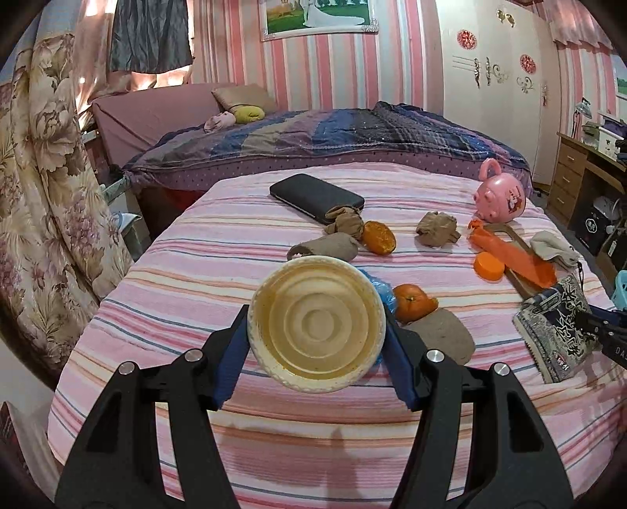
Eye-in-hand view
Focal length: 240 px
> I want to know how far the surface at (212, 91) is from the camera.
Depth: 77 inches.
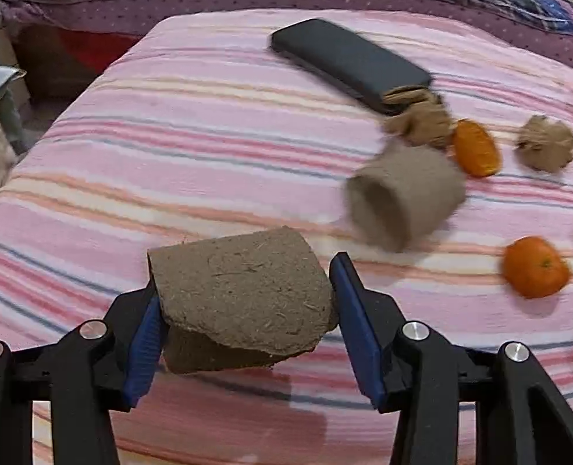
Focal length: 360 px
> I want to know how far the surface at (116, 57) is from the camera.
Depth: 36 inches.
